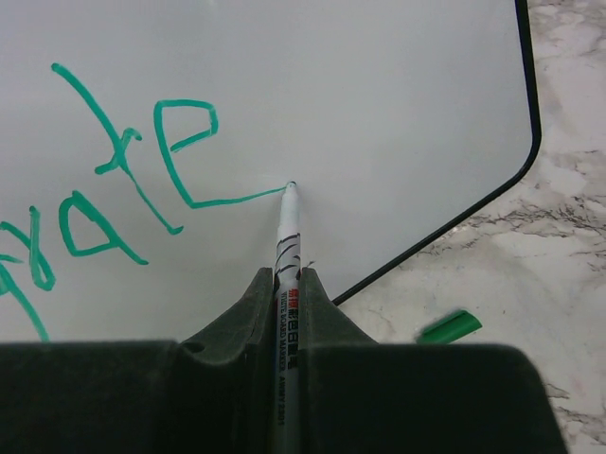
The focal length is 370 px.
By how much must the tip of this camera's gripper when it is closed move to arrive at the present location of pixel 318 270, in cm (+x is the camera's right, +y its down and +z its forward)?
(1.3, 0.3, 6.0)

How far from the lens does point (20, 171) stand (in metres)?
0.138

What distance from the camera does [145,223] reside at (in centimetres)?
16.4

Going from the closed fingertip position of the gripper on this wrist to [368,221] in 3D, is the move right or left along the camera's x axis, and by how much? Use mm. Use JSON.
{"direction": "right", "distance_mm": 40}

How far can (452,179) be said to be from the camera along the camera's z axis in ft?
0.675

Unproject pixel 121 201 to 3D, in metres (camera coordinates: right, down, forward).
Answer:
(-0.077, -0.012, 0.156)

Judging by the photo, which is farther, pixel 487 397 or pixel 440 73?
pixel 440 73

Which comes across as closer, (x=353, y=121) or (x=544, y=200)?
(x=353, y=121)

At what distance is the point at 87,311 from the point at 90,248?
37 mm

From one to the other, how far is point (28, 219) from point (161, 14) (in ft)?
0.314

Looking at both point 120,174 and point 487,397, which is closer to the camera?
point 487,397

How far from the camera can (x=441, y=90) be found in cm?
17.5

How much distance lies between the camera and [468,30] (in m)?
0.163

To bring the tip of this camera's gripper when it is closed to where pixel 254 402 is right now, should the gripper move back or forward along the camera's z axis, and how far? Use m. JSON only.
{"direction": "back", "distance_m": 0.073}

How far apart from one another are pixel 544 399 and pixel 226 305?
184mm

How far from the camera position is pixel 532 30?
9.69 inches

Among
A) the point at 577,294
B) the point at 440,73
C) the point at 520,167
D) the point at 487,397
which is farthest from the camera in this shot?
the point at 577,294

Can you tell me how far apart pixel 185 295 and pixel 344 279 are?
90 mm

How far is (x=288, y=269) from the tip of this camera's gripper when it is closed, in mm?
11

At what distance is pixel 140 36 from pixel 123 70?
0.013 meters

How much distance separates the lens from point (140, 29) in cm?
12.7

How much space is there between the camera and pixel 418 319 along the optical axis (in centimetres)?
24.9

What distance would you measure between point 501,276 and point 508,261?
0.037 feet

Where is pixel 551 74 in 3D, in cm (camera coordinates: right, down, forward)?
(16.5, -10.4, 24.6)

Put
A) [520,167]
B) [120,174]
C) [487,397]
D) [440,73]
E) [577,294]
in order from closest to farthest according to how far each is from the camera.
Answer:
[487,397] → [120,174] → [440,73] → [520,167] → [577,294]

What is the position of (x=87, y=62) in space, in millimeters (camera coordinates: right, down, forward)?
(-75, -58, 127)

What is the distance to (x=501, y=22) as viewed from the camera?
0.546 ft
